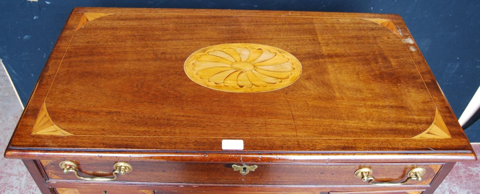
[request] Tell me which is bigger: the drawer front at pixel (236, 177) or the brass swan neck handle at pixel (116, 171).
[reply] the drawer front
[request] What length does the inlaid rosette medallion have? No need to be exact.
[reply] about 22 centimeters
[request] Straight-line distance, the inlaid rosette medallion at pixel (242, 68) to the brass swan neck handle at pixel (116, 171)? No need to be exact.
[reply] about 30 centimeters
